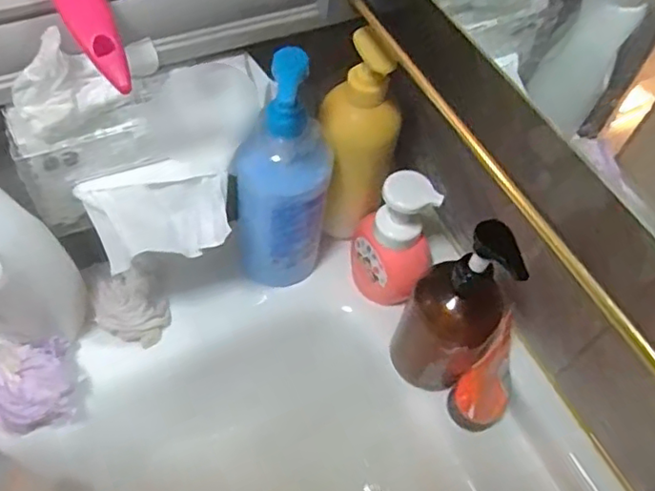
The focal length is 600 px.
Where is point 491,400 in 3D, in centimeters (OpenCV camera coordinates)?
(14.6, 13.9, 54.6)

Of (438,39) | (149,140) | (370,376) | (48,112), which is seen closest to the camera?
(48,112)

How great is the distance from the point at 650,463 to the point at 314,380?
0.980ft

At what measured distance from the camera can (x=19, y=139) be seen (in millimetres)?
454

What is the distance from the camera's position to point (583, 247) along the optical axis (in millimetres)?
623

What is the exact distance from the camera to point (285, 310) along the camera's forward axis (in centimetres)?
63.5

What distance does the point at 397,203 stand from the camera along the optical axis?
538 mm

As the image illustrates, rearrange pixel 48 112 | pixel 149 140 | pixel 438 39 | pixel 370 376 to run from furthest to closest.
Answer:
pixel 370 376, pixel 438 39, pixel 149 140, pixel 48 112

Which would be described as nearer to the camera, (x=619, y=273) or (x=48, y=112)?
(x=48, y=112)

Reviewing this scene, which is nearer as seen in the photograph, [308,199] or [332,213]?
[308,199]

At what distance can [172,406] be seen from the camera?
1.935ft

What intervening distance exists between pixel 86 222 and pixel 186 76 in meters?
0.162

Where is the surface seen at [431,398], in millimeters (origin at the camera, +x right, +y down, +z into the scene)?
(100, 149, 590)

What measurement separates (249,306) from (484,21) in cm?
36.2

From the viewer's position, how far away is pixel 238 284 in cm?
63.1

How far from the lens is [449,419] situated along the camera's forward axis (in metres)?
0.583

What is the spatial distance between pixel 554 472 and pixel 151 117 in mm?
472

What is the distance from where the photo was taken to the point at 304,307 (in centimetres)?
63.4

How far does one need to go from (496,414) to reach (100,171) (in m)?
0.412

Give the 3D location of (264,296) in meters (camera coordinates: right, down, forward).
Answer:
(-0.068, 0.055, 0.635)

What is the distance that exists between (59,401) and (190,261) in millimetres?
186

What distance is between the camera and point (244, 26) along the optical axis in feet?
1.706

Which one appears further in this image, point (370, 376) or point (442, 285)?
point (370, 376)
